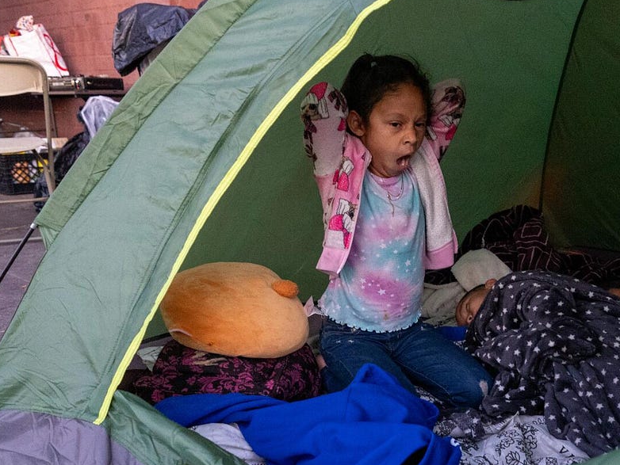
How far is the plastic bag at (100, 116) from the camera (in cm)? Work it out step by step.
Endpoints: (118, 101), (88, 137)
Actual span ≈ 25.8 cm
Span in pixels = √((118 − 88)² + (137 − 101)²) = 47 px
Focal length ≈ 690 px
Depth = focal length × actual span ÷ span in pixels = 690 × 25.8 ÷ 47 = 378.8 cm
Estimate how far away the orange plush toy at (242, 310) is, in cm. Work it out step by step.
Endpoints: (159, 307), (308, 317)
Actual span ≈ 39.4 cm
Span in pixels = √((308 − 159)² + (317 − 307)²) = 149 px
Depth = focal length × actual span ÷ span in pixels = 690 × 39.4 ÷ 149 = 182.5 cm
